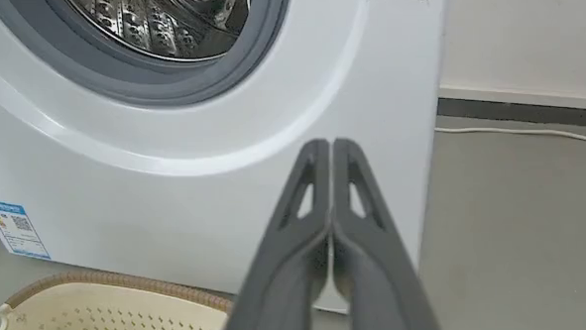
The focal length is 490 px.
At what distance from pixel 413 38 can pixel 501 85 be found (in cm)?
63.8

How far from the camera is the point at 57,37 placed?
1.732 feet

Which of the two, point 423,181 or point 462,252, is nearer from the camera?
point 423,181

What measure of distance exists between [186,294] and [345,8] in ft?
1.118

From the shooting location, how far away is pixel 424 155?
1.468 feet

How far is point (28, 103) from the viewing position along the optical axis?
22.53 inches

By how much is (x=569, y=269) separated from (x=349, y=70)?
50.9 centimetres

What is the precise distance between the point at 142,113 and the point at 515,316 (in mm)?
541

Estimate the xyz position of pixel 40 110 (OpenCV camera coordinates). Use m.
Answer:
(-0.294, -0.064, 0.575)

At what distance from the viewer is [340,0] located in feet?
1.301

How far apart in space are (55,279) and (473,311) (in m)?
0.521

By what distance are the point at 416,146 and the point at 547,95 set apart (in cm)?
61.7

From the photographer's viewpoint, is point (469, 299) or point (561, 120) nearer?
point (469, 299)

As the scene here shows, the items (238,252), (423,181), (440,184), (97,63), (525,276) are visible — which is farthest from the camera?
(440,184)

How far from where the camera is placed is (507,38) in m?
0.870

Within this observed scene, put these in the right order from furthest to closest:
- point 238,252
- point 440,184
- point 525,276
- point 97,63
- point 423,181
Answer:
point 440,184 > point 525,276 > point 238,252 > point 97,63 > point 423,181

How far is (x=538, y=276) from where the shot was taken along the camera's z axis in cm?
69.0

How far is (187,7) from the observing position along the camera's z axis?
84.8 centimetres

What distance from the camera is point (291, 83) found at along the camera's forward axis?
1.514 ft

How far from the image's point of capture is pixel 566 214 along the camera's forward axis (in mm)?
776

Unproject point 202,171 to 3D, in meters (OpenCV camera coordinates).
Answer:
(-0.099, 0.007, 0.543)

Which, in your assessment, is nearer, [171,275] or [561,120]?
[171,275]

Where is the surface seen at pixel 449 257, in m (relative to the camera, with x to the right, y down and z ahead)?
(0.236, 0.138, 0.732)
